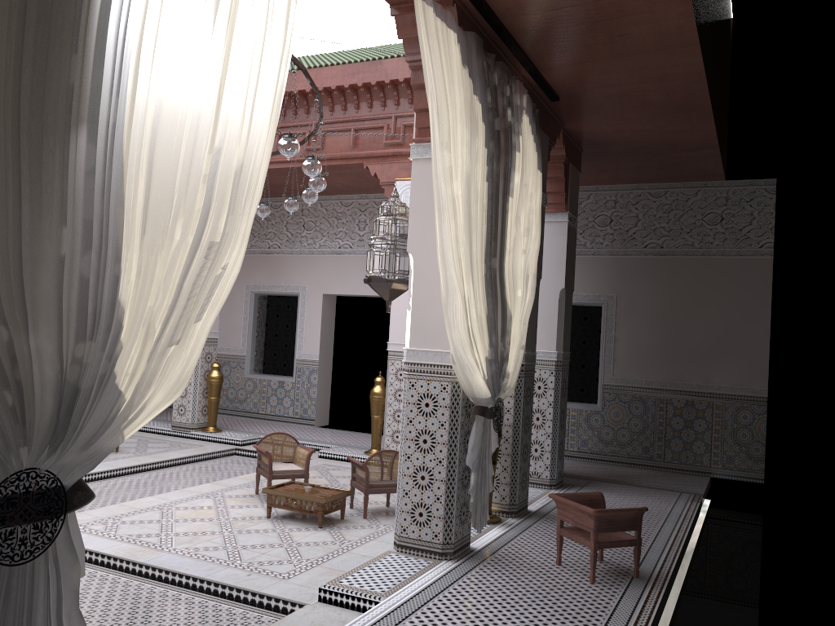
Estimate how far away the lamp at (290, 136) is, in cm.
255.8
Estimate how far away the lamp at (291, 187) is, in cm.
376.7
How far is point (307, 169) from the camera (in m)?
3.43
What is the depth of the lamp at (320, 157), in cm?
317.5
